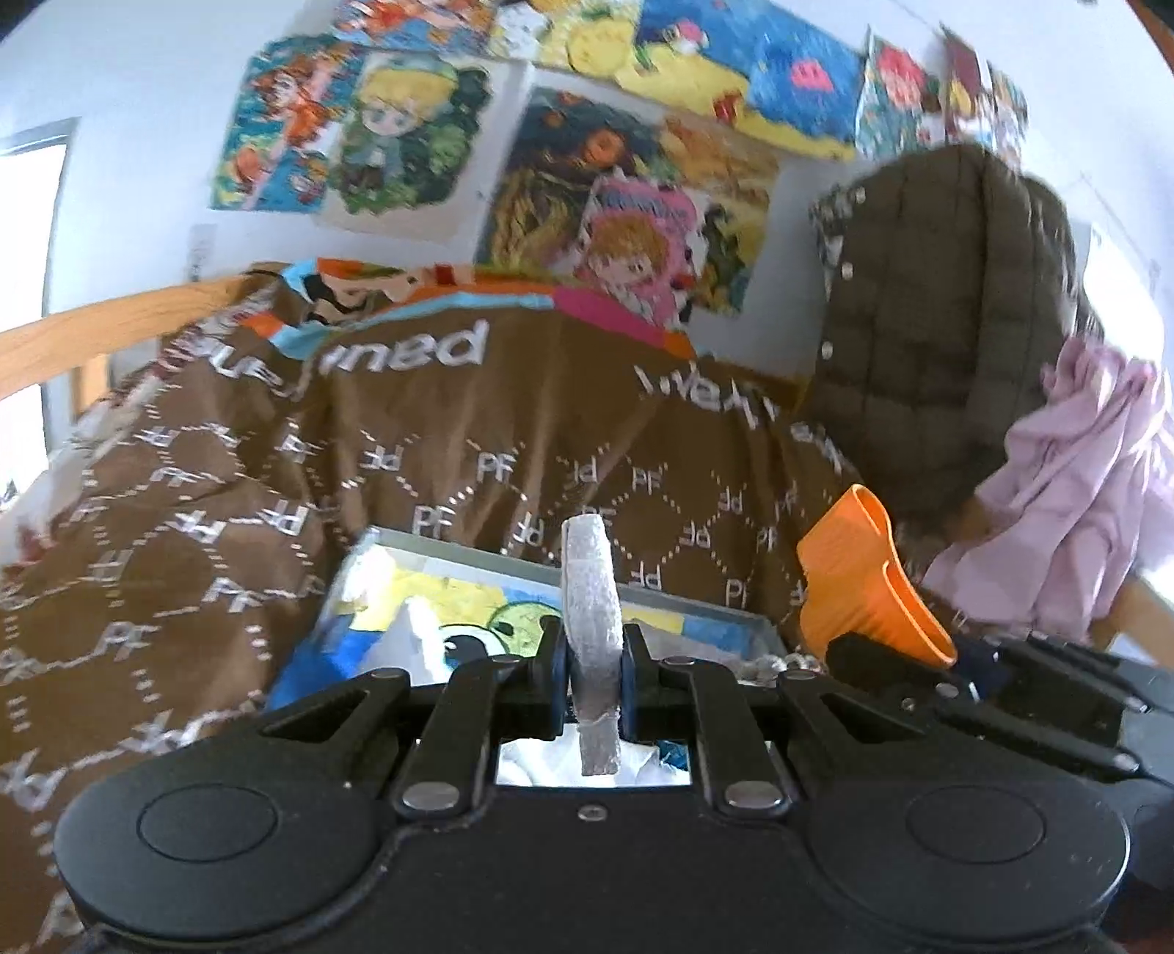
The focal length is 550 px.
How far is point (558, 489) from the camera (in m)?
0.497
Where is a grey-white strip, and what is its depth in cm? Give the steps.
Position in the image: (591, 588)
Opposite edges: (568, 648), (623, 641)
Size in pixels = √((623 - 568)² + (648 - 641)²) = 55 px
True size ≈ 1.2 cm
Distance from the camera = focal length · true size / size in pixels = 550 · 1.2 / 55 = 12.0 cm
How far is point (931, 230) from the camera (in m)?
0.647
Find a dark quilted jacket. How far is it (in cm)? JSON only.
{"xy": [947, 307], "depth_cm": 65.3}
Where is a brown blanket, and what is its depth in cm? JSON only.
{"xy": [221, 528], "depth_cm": 30.6}
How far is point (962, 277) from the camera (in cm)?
62.9
